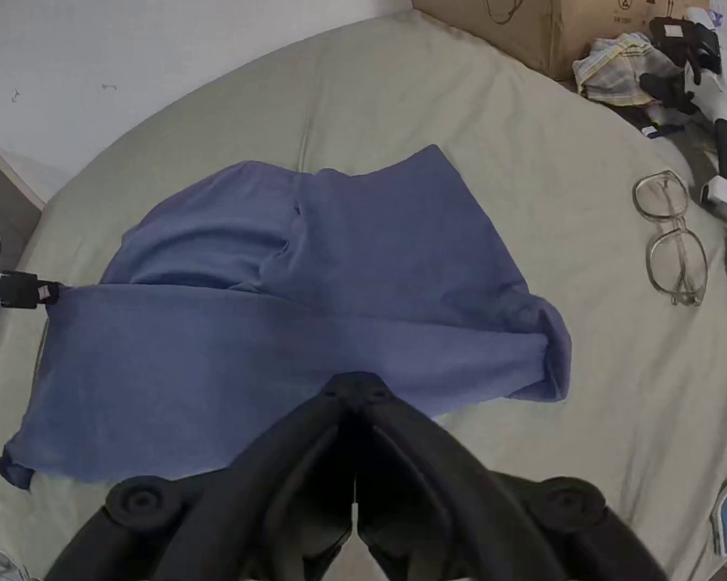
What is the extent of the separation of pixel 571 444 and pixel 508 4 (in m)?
0.58

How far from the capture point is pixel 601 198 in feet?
0.73

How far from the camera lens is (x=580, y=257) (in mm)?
207

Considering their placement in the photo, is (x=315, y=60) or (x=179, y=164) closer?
(x=179, y=164)

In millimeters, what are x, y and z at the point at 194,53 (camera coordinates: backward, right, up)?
(-583, -468, 635)

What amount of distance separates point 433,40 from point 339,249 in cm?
51.0

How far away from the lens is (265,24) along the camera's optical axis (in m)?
0.58

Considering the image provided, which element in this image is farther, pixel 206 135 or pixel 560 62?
pixel 206 135

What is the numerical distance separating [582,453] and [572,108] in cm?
37.9

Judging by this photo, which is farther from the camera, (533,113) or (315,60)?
(315,60)

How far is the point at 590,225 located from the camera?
0.22 m

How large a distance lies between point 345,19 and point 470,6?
0.40 meters

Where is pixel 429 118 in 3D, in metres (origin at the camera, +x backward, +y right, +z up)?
(-0.323, 0.081, 0.203)

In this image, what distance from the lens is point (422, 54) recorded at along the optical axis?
42.2 centimetres

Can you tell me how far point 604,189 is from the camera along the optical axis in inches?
8.90

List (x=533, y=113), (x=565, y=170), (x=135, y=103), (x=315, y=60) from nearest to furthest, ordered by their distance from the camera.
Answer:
(x=565, y=170) < (x=533, y=113) < (x=315, y=60) < (x=135, y=103)

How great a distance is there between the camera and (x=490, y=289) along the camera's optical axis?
0.21 metres

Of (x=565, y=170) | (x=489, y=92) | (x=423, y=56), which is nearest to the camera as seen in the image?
(x=565, y=170)

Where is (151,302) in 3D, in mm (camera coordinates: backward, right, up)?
(-253, -204, -18)

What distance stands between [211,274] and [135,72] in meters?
0.83

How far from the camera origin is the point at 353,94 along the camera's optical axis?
39.3cm

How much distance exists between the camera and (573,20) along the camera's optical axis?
0.787ft

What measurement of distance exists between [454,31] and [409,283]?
58.8 cm
